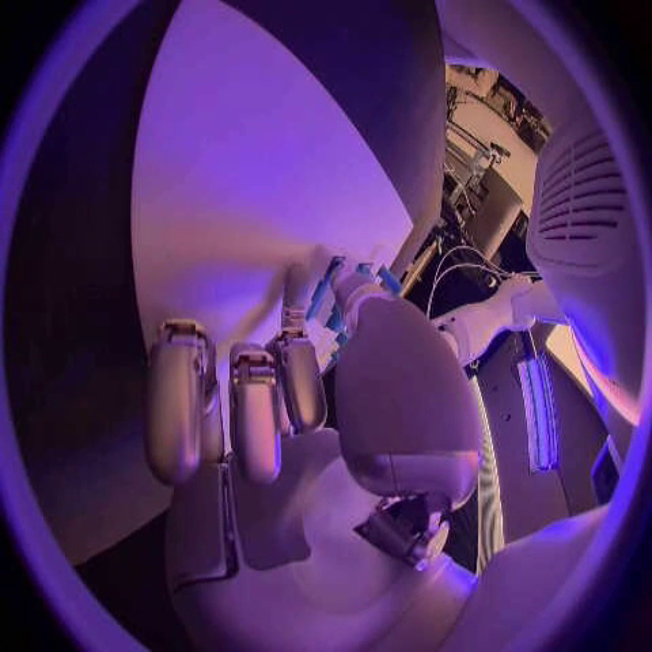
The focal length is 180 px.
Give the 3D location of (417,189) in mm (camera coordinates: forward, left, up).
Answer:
(218, -139, 158)

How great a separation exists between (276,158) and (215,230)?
3.5 centimetres

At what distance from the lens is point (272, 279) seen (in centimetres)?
11.1

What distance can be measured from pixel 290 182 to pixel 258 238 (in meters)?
0.027

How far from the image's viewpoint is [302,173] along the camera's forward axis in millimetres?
79

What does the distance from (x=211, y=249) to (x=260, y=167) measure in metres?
0.034

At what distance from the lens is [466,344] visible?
339 millimetres

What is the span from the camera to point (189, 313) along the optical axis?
2.95 inches

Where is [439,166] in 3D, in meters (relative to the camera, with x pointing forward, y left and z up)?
(0.235, -0.205, 0.222)

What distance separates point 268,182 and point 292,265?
0.175 ft

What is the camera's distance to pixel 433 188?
28.4 centimetres

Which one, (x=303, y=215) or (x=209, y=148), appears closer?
(x=209, y=148)

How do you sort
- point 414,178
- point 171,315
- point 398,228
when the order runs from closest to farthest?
point 171,315, point 414,178, point 398,228

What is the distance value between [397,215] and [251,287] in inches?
8.11

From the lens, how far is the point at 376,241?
8.37 inches

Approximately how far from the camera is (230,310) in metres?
0.097

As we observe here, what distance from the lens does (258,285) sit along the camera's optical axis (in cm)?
10.5

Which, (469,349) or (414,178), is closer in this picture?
(414,178)

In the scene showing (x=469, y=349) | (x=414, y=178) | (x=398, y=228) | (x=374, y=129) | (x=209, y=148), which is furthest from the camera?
(x=469, y=349)

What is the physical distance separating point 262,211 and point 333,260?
0.065m

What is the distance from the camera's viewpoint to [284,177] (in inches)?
2.88

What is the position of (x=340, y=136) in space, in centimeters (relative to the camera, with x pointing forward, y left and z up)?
(7.9, -1.0, 8.2)
